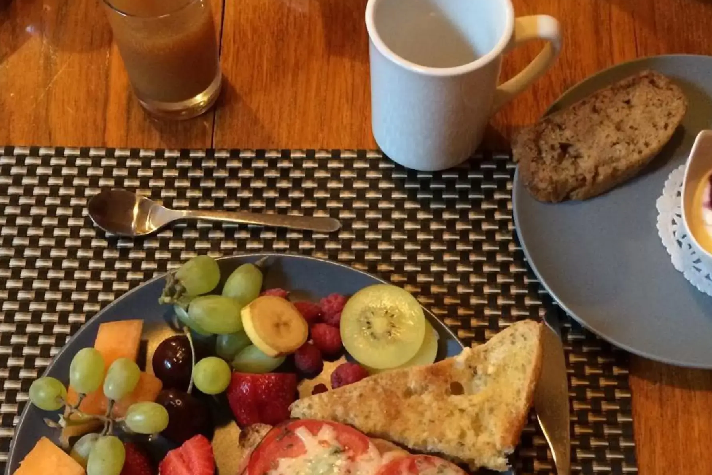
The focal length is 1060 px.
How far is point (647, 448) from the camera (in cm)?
56.7
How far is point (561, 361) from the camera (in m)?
0.567
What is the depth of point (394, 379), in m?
0.553
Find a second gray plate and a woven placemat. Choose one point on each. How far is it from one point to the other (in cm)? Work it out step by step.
Second gray plate: pixel (632, 253), depth ~ 58.8 cm
Woven placemat: pixel (69, 270), depth ~ 62.1 cm
Gap in the image plane ~ 31.9 cm
Depth gap = 62.1 - 58.8 = 3.3 cm
Distance = sqrt(gap in the image plane**2 + depth gap**2) = sqrt(31.9**2 + 3.3**2) = 32.1 cm
